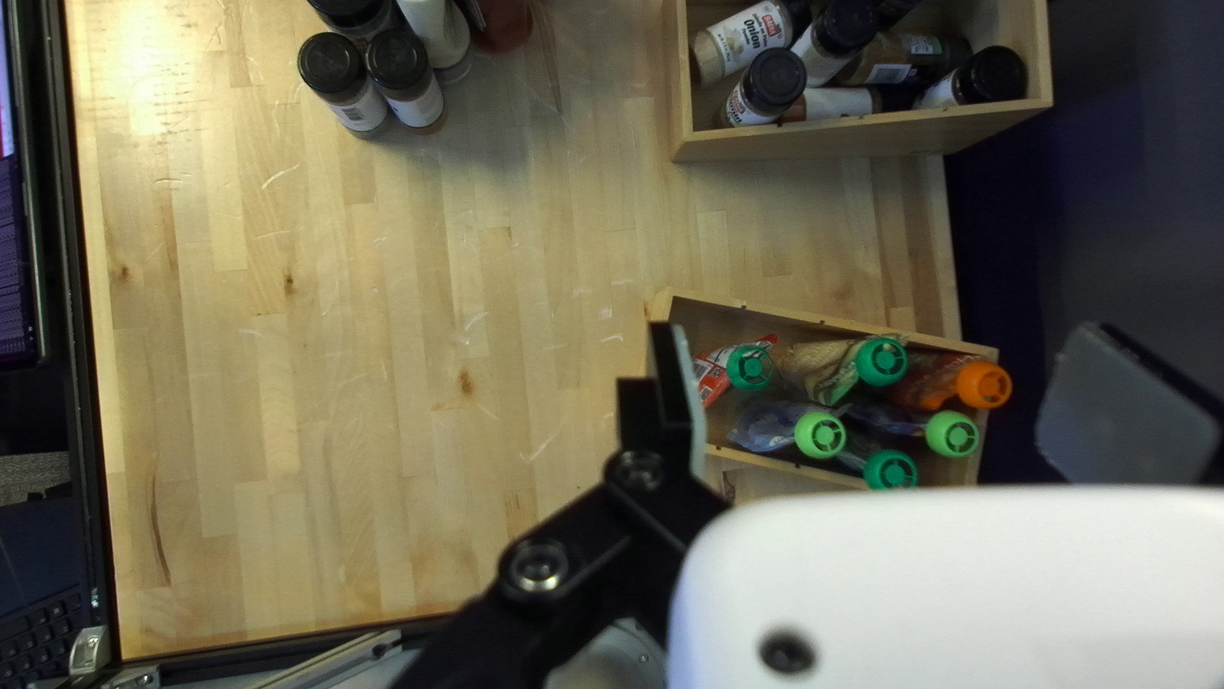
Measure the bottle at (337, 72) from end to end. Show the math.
Real size ≈ 8.9 cm
Opposite edges: (308, 39), (384, 124)
Size in pixels = sqrt((384 - 308)^2 + (124 - 39)^2) = 114 px
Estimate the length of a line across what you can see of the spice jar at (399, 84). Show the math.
Real size ≈ 4.1 cm
Opposite edges: (381, 92), (433, 72)
Size in pixels = sqrt((433 - 381)^2 + (92 - 72)^2) = 56 px
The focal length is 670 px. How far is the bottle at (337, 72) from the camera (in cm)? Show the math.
Depth = focal length * real size / size in pixels = 670 * 8.9 / 114 = 52.3 cm
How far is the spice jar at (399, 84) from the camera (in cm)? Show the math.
Depth = focal length * real size / size in pixels = 670 * 4.1 / 56 = 49.1 cm
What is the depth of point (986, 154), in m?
0.766
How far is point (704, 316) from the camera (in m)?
0.603
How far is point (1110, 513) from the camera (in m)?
0.086
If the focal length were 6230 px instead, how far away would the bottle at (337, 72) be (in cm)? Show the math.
Depth = focal length * real size / size in pixels = 6230 * 8.9 / 114 = 486.4 cm
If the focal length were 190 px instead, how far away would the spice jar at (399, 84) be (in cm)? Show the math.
Depth = focal length * real size / size in pixels = 190 * 4.1 / 56 = 13.9 cm
